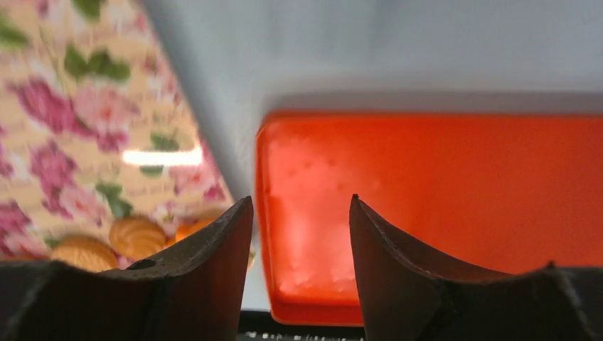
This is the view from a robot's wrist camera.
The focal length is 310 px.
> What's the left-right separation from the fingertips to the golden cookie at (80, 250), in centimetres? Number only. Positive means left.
17.1
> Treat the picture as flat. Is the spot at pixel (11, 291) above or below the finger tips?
below
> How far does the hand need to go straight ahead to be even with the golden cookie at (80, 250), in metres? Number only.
0.019
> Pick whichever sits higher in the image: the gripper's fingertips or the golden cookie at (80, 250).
the gripper's fingertips
